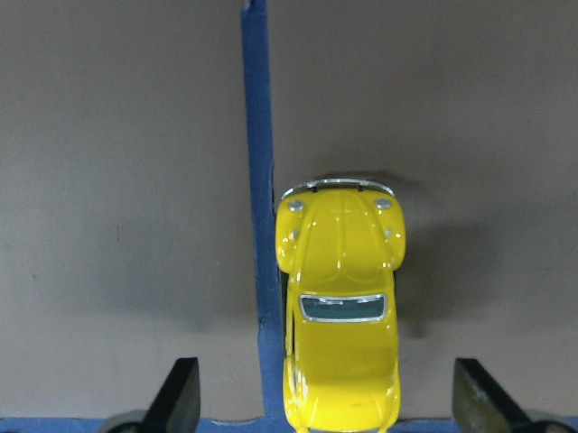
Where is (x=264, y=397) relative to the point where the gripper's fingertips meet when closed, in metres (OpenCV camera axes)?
(-0.025, 0.024, 0.029)

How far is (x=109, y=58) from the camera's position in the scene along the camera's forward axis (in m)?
0.165

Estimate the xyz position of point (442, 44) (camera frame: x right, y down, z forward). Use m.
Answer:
(0.057, -0.066, 0.159)

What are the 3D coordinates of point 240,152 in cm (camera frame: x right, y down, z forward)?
(-2.1, -2.6, 17.0)

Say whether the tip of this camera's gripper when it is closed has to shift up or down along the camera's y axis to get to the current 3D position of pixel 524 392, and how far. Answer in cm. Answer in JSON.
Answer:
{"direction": "down", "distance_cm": 2.0}

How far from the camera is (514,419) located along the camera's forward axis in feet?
0.360

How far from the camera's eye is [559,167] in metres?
0.165

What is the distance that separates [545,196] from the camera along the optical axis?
0.550 ft

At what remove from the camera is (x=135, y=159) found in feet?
0.564

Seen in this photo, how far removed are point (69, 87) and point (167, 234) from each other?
0.071m

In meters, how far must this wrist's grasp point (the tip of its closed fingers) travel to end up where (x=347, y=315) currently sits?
0.031

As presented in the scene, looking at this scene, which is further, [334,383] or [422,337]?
[422,337]

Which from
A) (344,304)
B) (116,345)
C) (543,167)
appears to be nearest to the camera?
(344,304)

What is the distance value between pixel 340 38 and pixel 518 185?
91 millimetres

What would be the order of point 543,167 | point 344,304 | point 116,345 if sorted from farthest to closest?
point 116,345 > point 543,167 > point 344,304

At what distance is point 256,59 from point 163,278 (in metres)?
0.099

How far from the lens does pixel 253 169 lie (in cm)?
17.1

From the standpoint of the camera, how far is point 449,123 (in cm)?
16.4

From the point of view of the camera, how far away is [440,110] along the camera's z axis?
0.163 m

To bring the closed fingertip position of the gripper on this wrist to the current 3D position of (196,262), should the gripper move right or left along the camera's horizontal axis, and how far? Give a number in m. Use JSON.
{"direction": "left", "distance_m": 0.053}

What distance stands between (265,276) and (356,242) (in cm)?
5.2

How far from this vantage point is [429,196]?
170mm

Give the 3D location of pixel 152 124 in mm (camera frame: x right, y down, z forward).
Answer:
(-56, -38, 169)

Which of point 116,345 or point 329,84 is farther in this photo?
point 116,345

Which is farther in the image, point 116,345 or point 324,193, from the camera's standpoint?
point 116,345

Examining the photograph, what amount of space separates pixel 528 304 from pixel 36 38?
8.98 inches

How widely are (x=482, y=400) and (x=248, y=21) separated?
15.3cm
